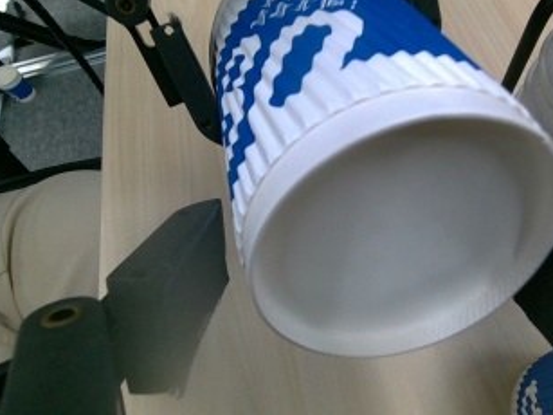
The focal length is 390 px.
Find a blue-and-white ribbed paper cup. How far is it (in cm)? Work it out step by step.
Location: (400, 184)
Opposite edges: (229, 178), (547, 138)
Size in pixels = √((547 - 229)² + (178 - 138)²) = 321 px
Real size ≈ 5.1 cm
Distance from the camera = focal length · real size / size in pixels = 390 · 5.1 / 321 = 6.2 cm
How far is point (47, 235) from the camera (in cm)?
33.6
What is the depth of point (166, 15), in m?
0.342
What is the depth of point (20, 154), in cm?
114.1
